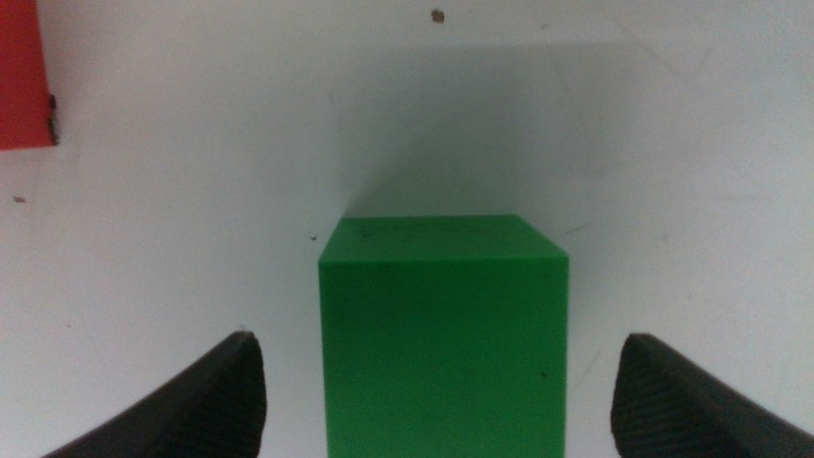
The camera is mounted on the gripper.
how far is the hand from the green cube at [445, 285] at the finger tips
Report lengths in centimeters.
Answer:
2.0 centimeters.
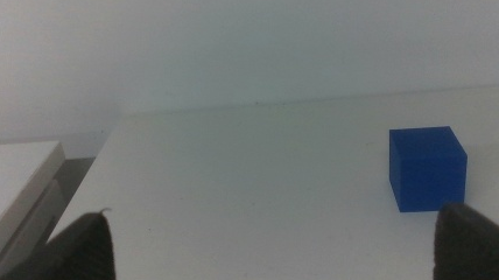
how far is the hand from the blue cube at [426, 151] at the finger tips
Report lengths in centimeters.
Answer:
31.1 centimeters.
